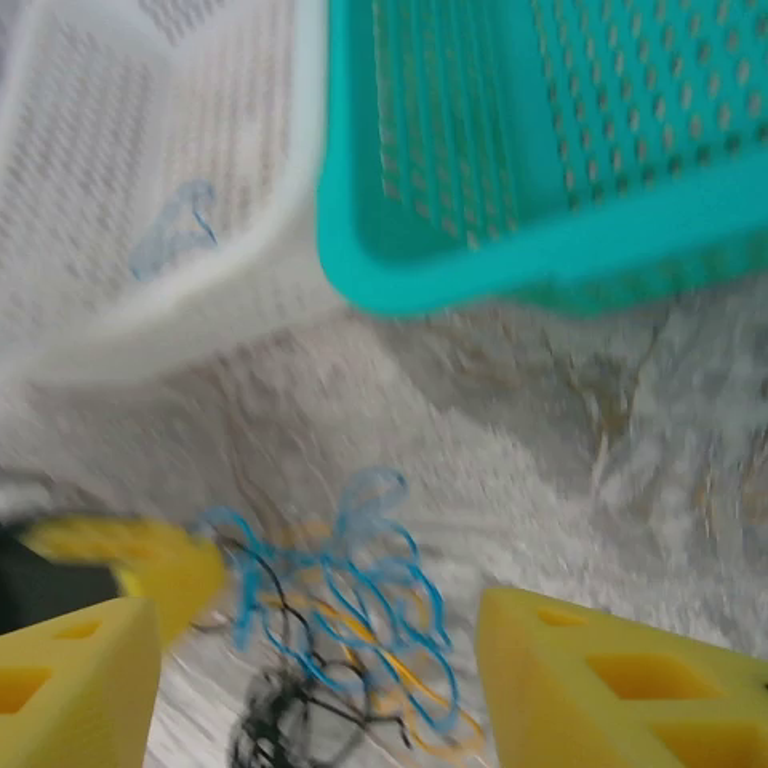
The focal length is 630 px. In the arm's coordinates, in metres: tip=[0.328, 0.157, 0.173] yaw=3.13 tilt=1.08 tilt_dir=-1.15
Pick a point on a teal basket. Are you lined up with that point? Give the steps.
Teal basket: pixel (572, 156)
Going straight down, the gripper lands at: (604, 666)
Error right in the image ≈ 0.035 m (measured parallel to the ground, though from here the point appears left of the landing spot)
Error up in the image ≈ 0.186 m
Image right, in the arm's axes = (cos(yaw), sin(yaw)) = (cos(3.13), sin(3.13)) = (-1.000, 0.012)
Image up, in the arm's axes = (-sin(yaw), cos(yaw)) = (-0.012, -1.000)
Move = error right × image right + error up × image up = 0.035 × (-1.000, 0.012) + 0.186 × (-0.012, -1.000) = (-0.037, -0.186) m
Target = tip + move = (0.328, 0.157) + (-0.037, -0.186) = (0.291, -0.029) m
Length of the move = √((-0.037)² + (-0.186)²) = 0.190 m
Lined up (within 0.02 m)? 0.190 ≥ 0.02, so no
